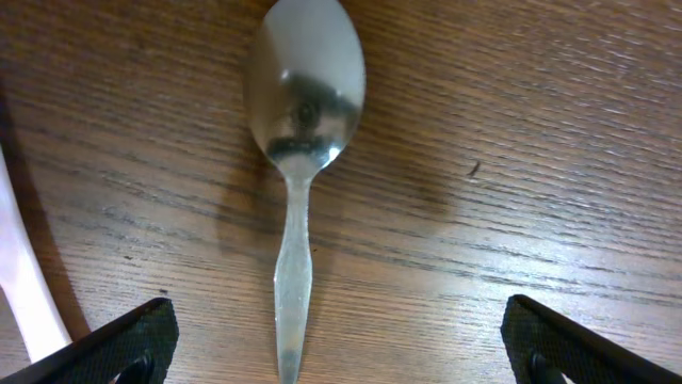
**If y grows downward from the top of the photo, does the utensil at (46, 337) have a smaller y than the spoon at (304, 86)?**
no

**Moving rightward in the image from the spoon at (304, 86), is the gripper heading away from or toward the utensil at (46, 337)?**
away from

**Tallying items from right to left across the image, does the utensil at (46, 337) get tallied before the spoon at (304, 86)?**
no

